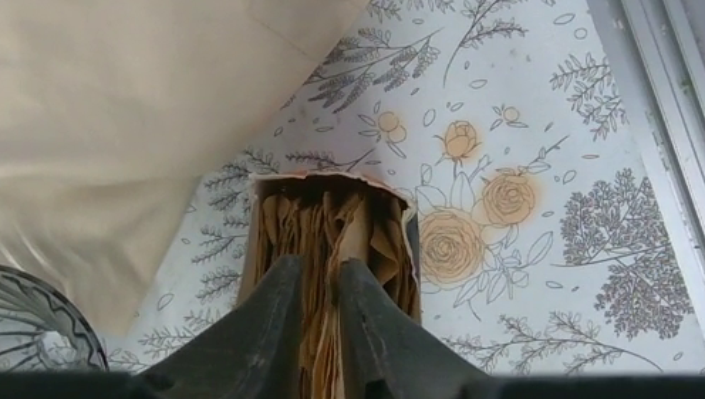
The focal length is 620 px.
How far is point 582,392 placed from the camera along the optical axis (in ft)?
0.110

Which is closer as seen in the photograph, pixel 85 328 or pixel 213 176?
pixel 85 328

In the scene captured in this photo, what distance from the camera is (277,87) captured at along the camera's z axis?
29.1cm

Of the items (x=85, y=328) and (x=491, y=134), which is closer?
(x=85, y=328)

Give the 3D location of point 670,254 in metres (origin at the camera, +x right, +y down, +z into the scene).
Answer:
(0.164, 0.029, 0.326)

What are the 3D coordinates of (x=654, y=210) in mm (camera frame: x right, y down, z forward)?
(156, 6, 326)

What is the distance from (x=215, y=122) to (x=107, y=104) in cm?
4.9

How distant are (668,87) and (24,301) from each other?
1.139ft

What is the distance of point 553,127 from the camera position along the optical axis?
324mm

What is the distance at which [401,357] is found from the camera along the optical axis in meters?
0.085

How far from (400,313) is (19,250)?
226 mm

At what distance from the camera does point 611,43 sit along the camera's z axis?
0.341 meters

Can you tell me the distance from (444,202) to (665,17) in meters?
0.168

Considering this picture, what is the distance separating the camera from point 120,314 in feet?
1.014

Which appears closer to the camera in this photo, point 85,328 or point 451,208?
point 85,328

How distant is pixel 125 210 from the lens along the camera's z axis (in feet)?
0.928

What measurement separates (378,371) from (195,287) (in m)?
0.255

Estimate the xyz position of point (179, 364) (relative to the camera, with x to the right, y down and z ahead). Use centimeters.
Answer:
(-2.3, 2.2, 8.2)

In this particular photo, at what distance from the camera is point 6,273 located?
9.27 inches

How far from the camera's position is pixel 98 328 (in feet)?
1.009

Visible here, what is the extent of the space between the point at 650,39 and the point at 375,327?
317 millimetres
